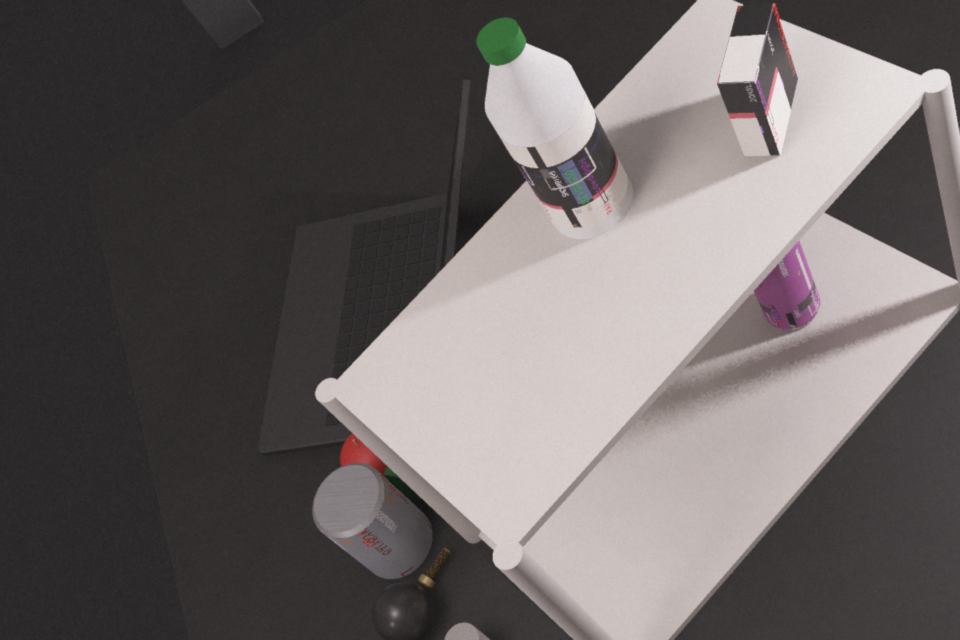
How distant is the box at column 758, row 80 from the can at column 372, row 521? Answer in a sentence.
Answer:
I get 20.2 inches.
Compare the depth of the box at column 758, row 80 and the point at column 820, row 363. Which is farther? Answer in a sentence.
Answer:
The point at column 820, row 363, it's more distant.
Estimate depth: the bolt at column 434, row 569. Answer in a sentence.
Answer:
That's 46.3 inches.
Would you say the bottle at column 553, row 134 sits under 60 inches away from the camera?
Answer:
yes
